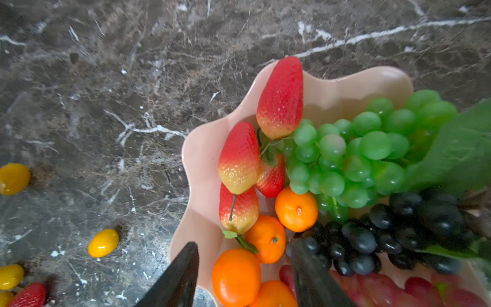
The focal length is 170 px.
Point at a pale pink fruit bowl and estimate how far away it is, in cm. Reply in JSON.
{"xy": [338, 98], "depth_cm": 16.1}
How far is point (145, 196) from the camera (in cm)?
22.6
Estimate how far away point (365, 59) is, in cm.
20.5
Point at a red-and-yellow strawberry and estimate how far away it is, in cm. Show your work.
Position in the image: (270, 183)
Endpoints: (266, 197), (277, 153)
Apparent span = sqrt((277 - 266)^2 + (197 - 153)^2) = 45 px
Real span ≈ 4.8 cm
Depth = focal length * real span / apparent span = 170 * 4.8 / 45 = 18.1 cm
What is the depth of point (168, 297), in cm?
6.0
